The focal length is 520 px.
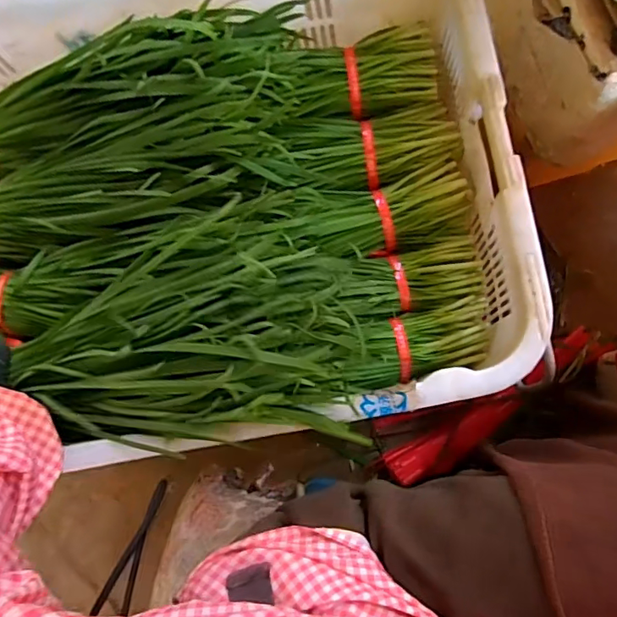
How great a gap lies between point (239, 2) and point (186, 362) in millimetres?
388

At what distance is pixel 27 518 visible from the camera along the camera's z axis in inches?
16.85

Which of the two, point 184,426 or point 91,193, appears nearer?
point 184,426

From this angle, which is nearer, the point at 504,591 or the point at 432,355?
the point at 504,591

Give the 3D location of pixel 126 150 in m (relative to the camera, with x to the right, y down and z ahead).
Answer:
(-0.175, -0.155, 0.568)

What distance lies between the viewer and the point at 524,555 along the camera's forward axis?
0.327 m

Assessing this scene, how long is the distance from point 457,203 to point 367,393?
0.260 meters

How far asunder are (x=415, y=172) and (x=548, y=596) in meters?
0.459

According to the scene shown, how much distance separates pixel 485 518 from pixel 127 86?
1.746ft

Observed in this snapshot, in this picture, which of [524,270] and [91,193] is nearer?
[524,270]

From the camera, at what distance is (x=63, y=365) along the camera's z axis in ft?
1.614

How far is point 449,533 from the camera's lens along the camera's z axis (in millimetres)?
356

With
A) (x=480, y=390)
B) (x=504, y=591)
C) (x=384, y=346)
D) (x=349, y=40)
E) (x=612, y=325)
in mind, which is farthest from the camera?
(x=612, y=325)

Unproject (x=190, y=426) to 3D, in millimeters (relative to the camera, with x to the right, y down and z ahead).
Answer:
(-96, 104, 451)

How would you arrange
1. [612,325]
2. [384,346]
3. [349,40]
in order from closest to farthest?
[384,346] < [349,40] < [612,325]

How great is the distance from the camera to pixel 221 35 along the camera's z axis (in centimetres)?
55.5

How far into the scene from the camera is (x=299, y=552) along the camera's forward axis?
14.14 inches

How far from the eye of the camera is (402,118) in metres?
0.621

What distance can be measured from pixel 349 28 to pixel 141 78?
0.825 ft

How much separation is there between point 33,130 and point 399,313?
0.445 metres

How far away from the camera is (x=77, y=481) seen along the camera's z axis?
2.822 ft

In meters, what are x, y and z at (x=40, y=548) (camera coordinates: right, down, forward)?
(-0.396, 0.368, 0.821)

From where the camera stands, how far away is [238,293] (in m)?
0.474
